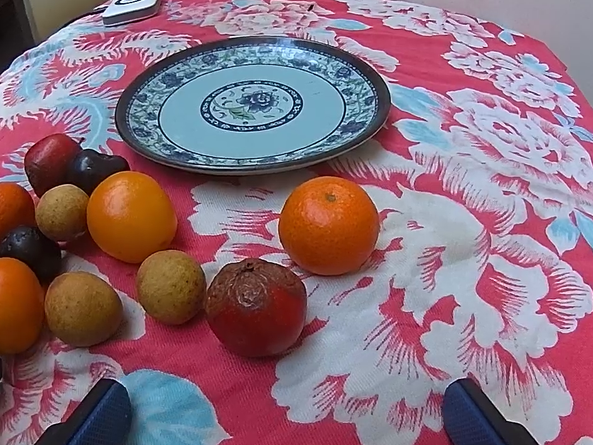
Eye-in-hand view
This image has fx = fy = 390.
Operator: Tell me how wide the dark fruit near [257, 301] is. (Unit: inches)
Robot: Just about 1.2 inches.
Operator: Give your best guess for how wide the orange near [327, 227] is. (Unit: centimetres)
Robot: My estimate is 3.3 centimetres.
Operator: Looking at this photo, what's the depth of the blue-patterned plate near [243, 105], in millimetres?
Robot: Approximately 200 millimetres.
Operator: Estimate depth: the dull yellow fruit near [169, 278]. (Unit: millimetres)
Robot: 116 millimetres from the camera.
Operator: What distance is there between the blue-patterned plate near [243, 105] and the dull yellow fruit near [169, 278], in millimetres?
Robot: They're about 126 millimetres apart.
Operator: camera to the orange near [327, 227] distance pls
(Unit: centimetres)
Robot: Looks like 12.1 centimetres.
